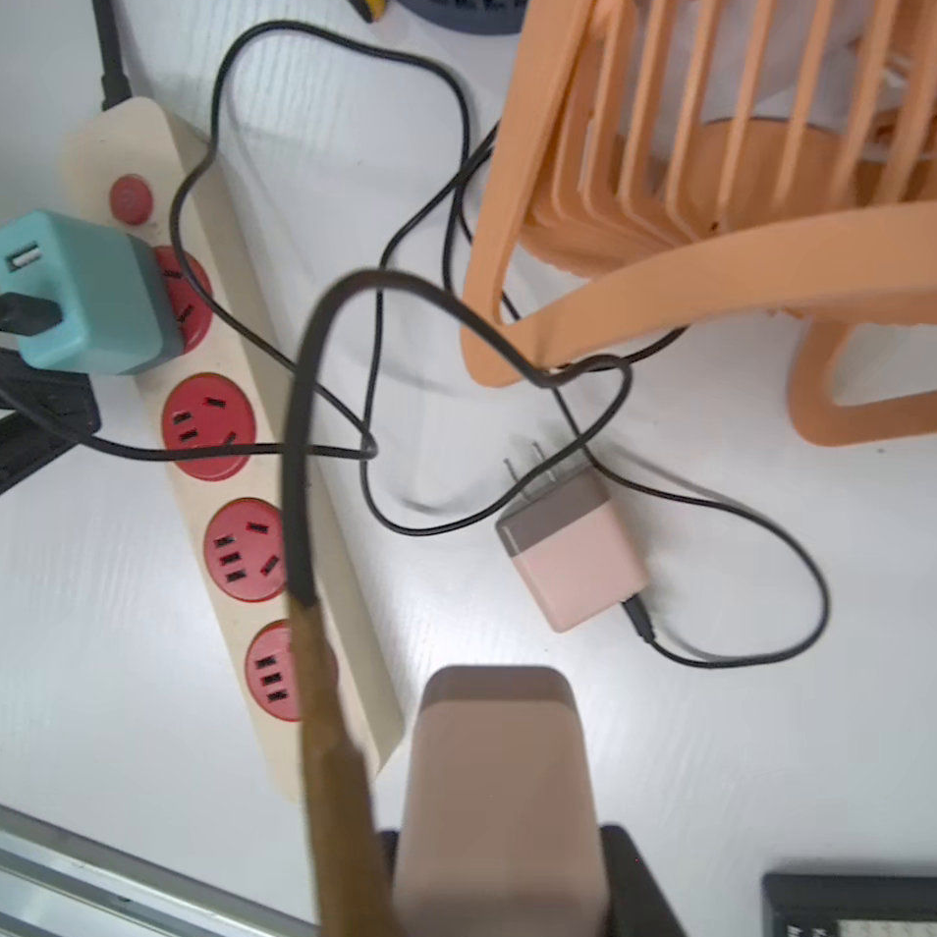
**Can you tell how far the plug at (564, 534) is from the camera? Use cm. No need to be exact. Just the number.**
23

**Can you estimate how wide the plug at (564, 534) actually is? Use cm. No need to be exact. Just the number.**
4

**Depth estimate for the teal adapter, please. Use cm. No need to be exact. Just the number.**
20

